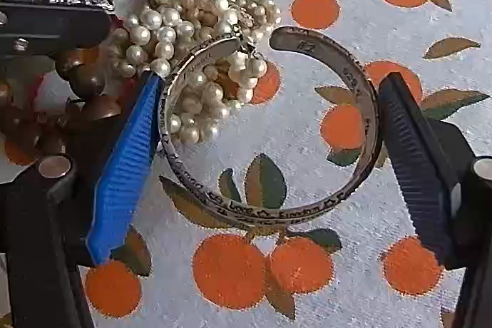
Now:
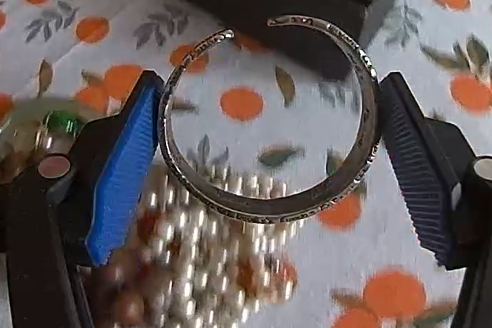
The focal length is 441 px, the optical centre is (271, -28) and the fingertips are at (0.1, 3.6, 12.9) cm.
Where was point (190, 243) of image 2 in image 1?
[164, 41]
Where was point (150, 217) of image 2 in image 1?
[125, 30]
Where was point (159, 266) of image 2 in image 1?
[136, 70]
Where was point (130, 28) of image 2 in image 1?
out of view
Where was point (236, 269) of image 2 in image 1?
[214, 70]
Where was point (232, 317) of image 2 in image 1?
[212, 119]
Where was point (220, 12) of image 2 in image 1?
out of view
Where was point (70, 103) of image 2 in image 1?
out of view
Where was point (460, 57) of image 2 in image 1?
out of view
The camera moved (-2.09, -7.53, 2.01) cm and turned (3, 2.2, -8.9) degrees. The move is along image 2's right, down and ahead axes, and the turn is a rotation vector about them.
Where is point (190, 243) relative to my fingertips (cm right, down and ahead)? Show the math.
Same point in image 1: (164, 41)
Lens distortion: too large to triangulate
Depth by eye: about 14.2 cm
Right of the camera: about -3.1 cm
Down from the camera: about 10.3 cm
From the fingertips = (right, down, depth) - fingertips = (-3.1, 10.3, 14.2) - (0.1, 3.6, 12.9) = (-3.2, 6.7, 1.3) cm
Is that point where the fingertips would close? no
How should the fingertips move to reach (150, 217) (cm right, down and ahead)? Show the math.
Same point in image 1: (125, 30)
Lens distortion: too large to triangulate
Depth by eye: about 15.4 cm
Right of the camera: about -4.9 cm
Down from the camera: about 9.9 cm
From the fingertips = (right, down, depth) - fingertips = (-4.9, 9.9, 15.4) - (0.1, 3.6, 12.9) = (-5.0, 6.3, 2.5) cm
Is that point where the fingertips would close? no
